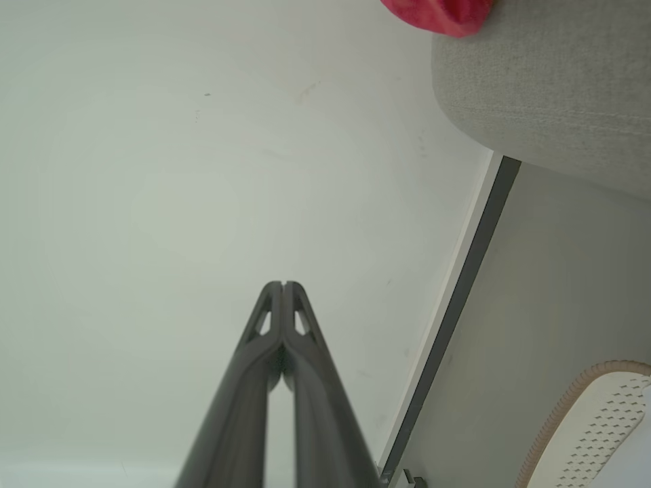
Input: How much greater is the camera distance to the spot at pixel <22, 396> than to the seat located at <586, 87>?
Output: 0.53 m behind.
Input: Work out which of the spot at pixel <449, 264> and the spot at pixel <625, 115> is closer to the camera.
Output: The nearer one is the spot at pixel <625, 115>.
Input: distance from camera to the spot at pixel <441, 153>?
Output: That's 0.65 m.
